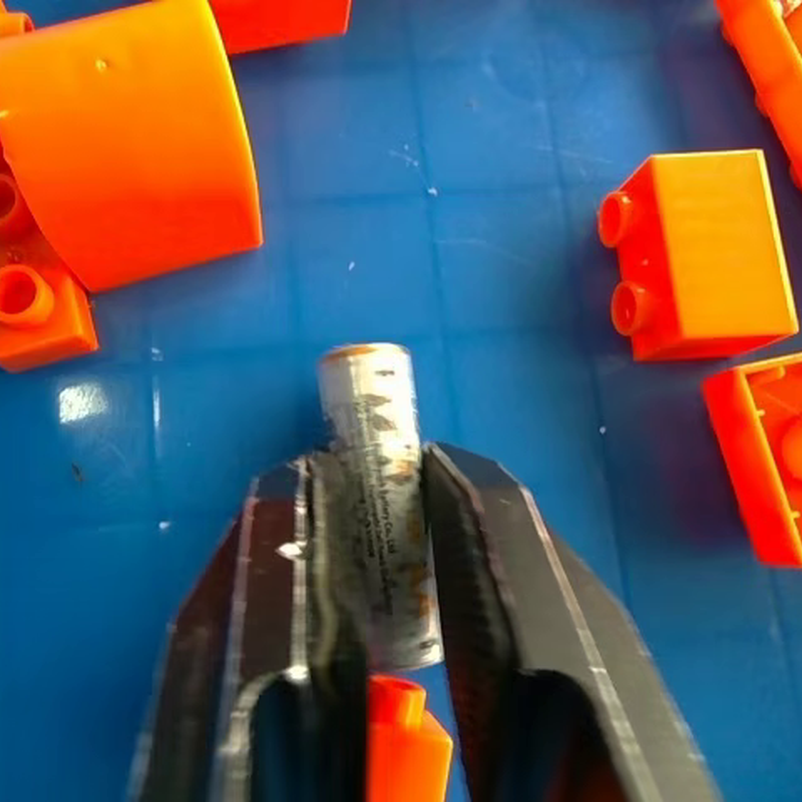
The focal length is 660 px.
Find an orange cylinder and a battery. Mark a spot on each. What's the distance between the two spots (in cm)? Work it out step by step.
Orange cylinder: pixel (121, 136), depth: about 8.6 cm
Battery: pixel (373, 426), depth: about 9.5 cm
Difference in the image plane: about 5.1 cm
Depth difference = 9.5 - 8.6 = 0.9 cm
Straight-line distance = sqrt(difference in the image plane^2 + depth difference^2) = sqrt(5.1^2 + 0.9^2) = 5.2 cm
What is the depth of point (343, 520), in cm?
8.8
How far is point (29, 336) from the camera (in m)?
0.101
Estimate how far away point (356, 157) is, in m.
0.120
